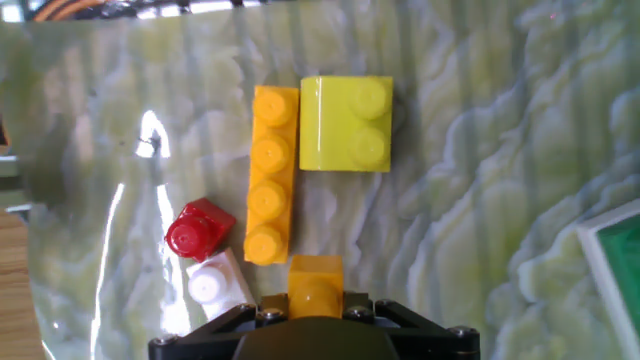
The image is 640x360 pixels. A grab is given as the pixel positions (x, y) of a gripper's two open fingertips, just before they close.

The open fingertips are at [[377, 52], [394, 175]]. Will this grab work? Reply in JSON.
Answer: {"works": false, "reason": "off_balance"}

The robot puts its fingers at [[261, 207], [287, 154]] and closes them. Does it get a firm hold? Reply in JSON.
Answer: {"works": false, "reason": "too_narrow"}

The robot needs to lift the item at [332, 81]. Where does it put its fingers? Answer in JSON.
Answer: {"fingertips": [[307, 67], [322, 182]]}

